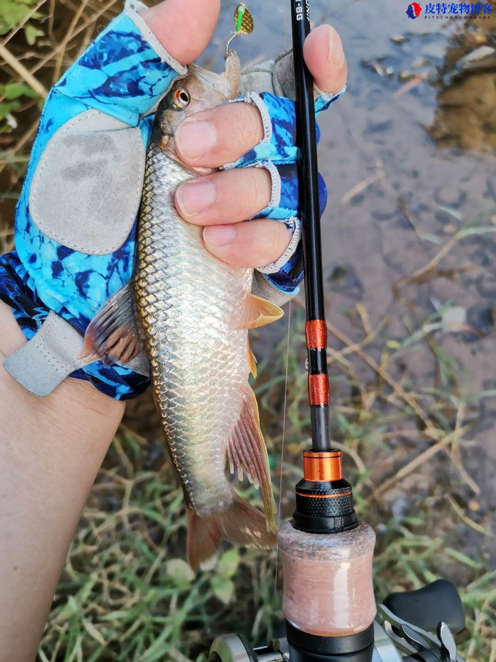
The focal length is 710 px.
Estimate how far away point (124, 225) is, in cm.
23.4
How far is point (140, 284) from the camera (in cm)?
22.8
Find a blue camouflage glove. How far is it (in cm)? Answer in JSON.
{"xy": [282, 178], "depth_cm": 22.9}
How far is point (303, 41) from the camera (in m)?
0.21
